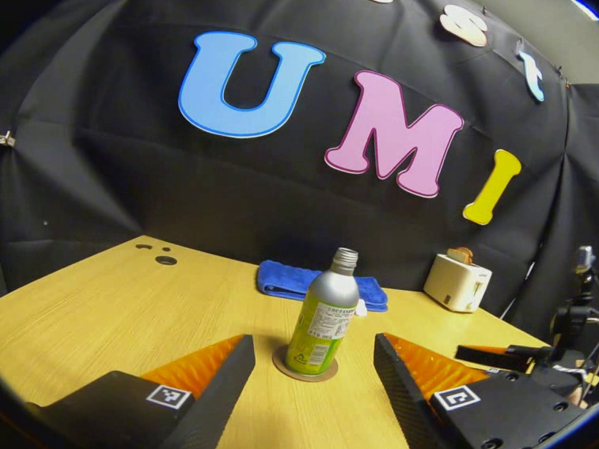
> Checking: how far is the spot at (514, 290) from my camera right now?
0.763 m
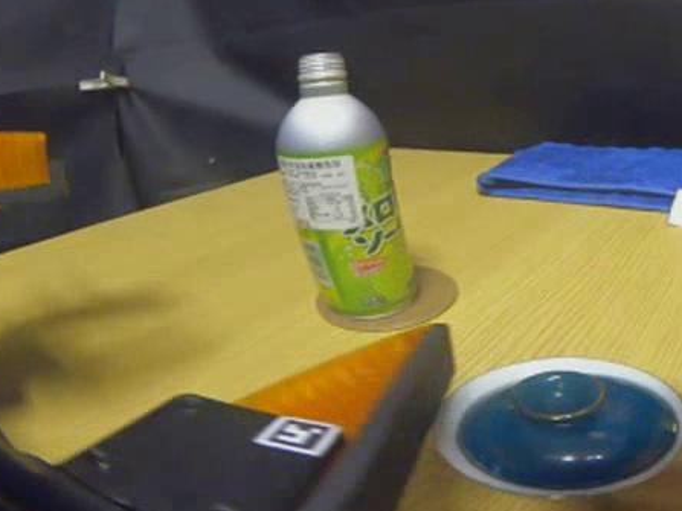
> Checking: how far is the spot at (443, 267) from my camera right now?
0.397 m
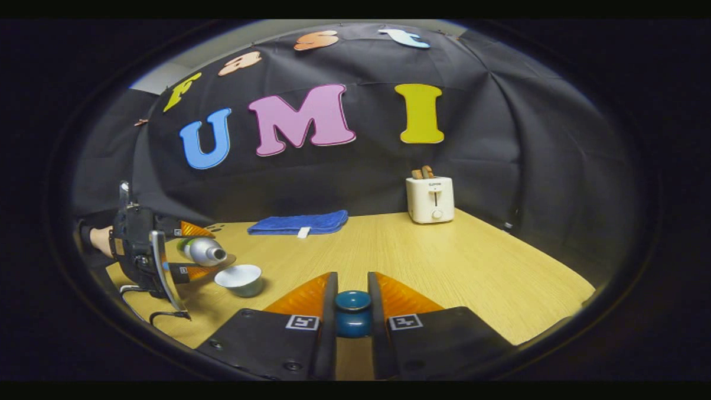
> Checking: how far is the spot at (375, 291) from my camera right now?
0.107 m
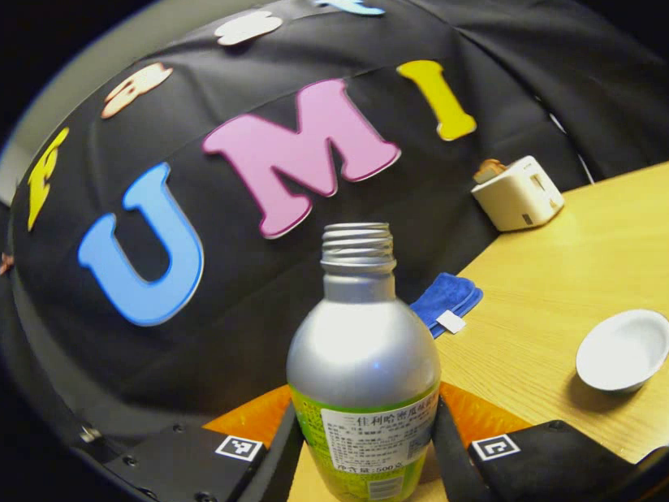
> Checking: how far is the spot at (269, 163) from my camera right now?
0.484 m
